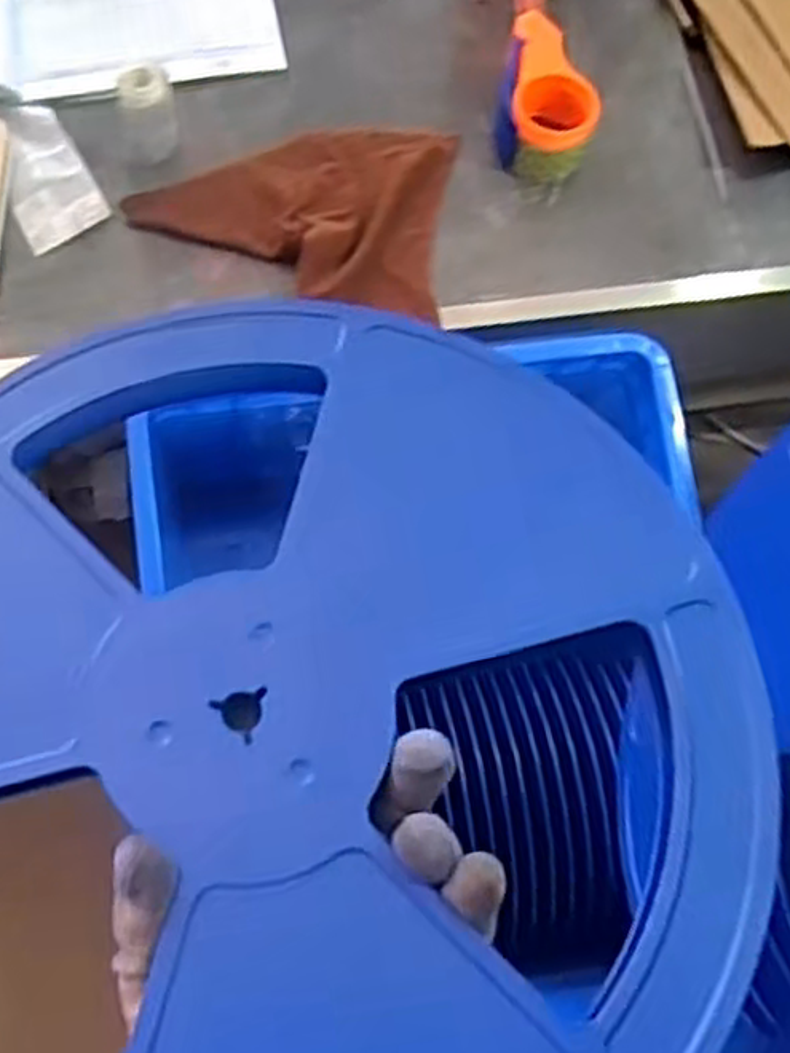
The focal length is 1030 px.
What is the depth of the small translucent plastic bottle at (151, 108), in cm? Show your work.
Edges: (138, 65), (156, 164)
Physical size ≈ 9.7 cm
Apparent size = √((156 - 138)² + (164 - 65)²) = 101 px
Depth = focal length · physical size / apparent size = 1030 · 9.7 / 101 = 98.9 cm
